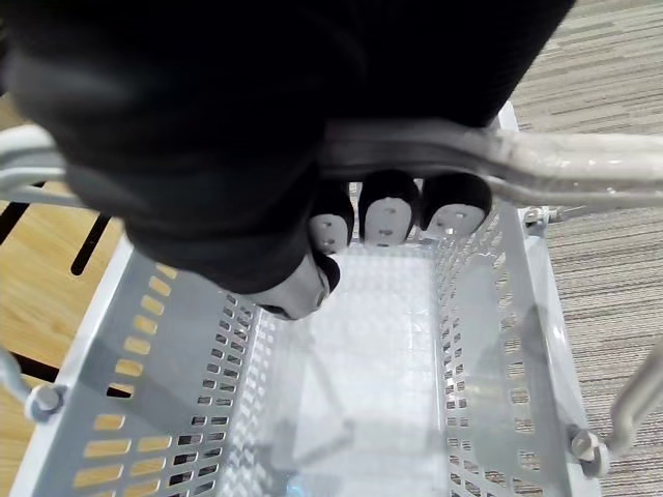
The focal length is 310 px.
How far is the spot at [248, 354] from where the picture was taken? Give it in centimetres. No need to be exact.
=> 35 cm.
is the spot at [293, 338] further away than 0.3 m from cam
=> Yes.
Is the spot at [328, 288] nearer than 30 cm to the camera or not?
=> Yes.
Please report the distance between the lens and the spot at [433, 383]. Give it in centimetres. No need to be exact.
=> 33 cm.
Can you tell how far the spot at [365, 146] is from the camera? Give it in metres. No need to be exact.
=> 0.07 m.
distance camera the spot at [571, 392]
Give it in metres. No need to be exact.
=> 0.13 m.
